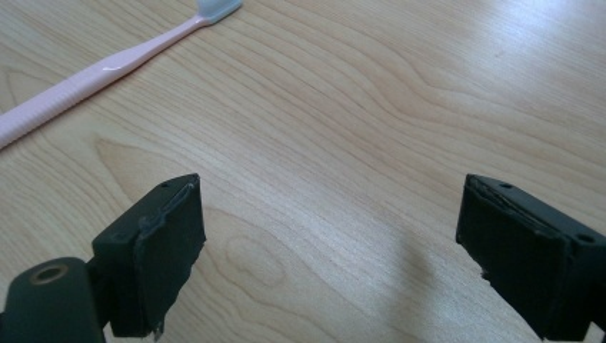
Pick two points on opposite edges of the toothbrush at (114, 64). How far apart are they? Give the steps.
Actual size ≈ 1.2 cm
Opposite edges: (109, 56), (121, 76)
Size in the image = √((121 − 109)² + (76 − 56)²) = 23 px
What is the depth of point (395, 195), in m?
0.129
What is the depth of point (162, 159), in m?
0.134
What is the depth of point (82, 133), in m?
0.140
